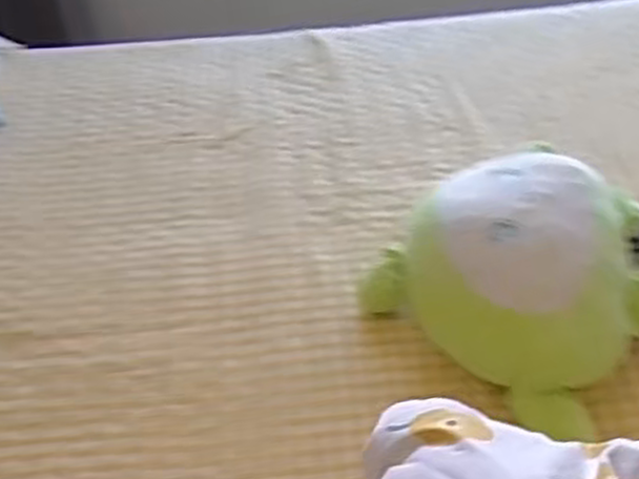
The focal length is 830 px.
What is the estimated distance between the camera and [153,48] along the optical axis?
1.52 m

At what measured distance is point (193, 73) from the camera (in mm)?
1470

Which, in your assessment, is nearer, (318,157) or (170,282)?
(170,282)

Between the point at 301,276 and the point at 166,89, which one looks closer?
the point at 301,276

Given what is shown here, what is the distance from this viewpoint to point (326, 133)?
132.7 centimetres

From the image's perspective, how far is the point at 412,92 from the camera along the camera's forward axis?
4.563 feet

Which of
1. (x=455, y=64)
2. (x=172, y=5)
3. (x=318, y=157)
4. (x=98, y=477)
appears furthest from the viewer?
(x=172, y=5)

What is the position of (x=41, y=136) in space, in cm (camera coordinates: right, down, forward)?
(-46.2, -17.2, 135.8)

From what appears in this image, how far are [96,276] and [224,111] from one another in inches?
15.79

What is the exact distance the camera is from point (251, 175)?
126.6 cm

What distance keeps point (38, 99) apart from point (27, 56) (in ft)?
0.43

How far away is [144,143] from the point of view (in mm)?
1342

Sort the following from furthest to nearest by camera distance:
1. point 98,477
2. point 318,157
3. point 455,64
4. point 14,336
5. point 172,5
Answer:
1. point 172,5
2. point 455,64
3. point 318,157
4. point 14,336
5. point 98,477

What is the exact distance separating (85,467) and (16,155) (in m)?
0.61

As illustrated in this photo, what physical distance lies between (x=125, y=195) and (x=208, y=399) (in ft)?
1.33

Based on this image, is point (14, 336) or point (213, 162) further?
point (213, 162)

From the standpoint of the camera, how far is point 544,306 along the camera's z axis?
3.113 ft

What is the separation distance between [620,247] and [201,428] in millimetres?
532

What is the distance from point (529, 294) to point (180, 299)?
0.45m

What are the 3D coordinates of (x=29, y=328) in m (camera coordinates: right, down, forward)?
(-0.381, 0.117, 1.075)

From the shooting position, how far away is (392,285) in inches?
41.02

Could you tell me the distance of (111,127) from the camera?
136.3 cm

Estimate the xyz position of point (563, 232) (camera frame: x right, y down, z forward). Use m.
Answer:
(0.279, -0.008, 0.955)
